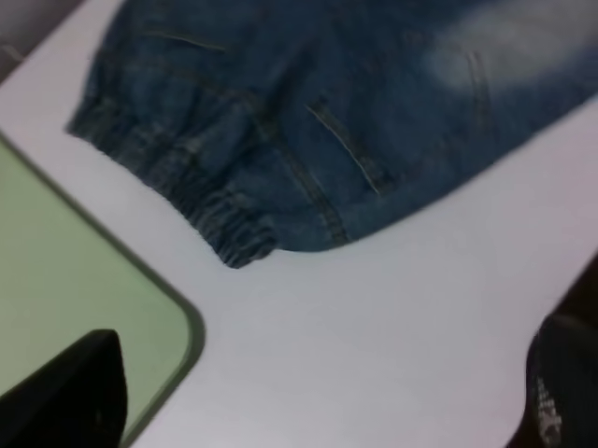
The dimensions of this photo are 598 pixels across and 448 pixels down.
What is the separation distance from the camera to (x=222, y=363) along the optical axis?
40.3cm

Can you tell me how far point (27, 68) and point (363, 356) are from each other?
43.6cm

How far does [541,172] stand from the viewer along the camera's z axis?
398mm

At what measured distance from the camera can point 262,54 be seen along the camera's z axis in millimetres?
461

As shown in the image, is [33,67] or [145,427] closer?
[145,427]

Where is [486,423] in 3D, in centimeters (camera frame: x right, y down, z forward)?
(11.3, 12.2, 34.8)

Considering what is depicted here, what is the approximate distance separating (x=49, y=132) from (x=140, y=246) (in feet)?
0.537

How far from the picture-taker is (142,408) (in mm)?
402

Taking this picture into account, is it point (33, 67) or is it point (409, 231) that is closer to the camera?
point (409, 231)

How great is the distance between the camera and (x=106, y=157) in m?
0.497

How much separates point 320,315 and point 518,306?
12.9cm

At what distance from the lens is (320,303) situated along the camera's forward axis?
0.401 metres

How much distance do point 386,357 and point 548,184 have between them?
0.535 feet

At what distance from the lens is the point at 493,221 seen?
0.392 m

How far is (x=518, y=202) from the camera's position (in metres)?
0.394

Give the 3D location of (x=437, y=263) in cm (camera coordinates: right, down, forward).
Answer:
(9.5, 2.8, 39.0)

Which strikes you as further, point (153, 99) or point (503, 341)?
point (153, 99)

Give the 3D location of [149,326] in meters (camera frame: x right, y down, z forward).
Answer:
(-0.112, 0.077, 0.424)

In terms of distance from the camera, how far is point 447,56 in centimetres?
44.2

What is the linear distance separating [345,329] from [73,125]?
0.315m

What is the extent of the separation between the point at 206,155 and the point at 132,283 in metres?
0.115
